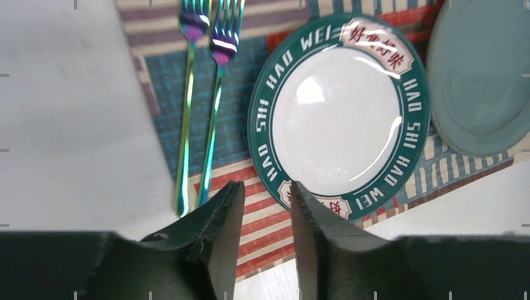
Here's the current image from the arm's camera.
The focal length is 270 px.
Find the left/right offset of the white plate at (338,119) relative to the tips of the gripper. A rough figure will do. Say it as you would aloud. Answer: Seven centimetres right.
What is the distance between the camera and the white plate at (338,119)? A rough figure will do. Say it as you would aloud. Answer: Twenty-seven centimetres.
